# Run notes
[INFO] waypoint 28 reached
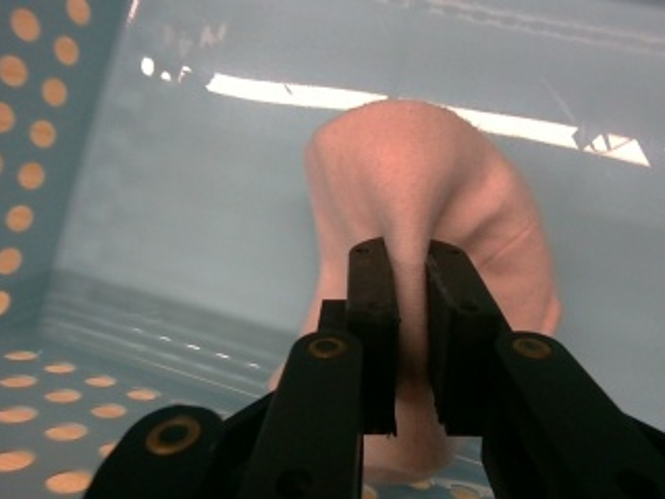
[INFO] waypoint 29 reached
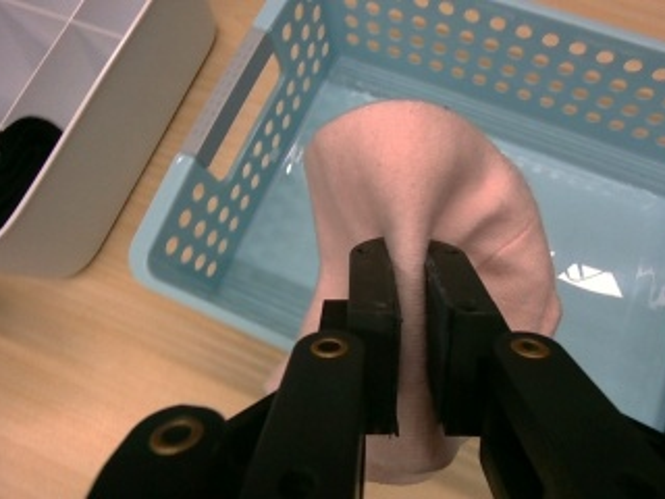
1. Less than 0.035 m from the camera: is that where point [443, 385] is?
no
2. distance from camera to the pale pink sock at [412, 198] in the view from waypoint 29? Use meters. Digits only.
0.097
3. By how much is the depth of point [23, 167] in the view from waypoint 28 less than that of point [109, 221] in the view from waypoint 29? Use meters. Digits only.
0.145
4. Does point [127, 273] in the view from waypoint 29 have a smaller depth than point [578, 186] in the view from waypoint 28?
no
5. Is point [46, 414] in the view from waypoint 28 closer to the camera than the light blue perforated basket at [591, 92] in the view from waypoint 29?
yes
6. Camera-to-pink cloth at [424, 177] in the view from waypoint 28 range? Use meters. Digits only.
0.096
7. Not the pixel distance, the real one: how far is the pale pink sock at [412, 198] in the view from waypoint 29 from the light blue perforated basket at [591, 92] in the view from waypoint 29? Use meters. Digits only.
0.220
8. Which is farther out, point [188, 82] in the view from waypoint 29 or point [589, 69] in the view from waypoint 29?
point [188, 82] in the view from waypoint 29
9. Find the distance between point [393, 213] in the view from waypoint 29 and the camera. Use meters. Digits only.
0.098
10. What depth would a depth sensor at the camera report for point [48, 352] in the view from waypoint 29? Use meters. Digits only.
0.295
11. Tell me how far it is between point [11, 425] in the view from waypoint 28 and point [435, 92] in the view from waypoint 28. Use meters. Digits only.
0.159
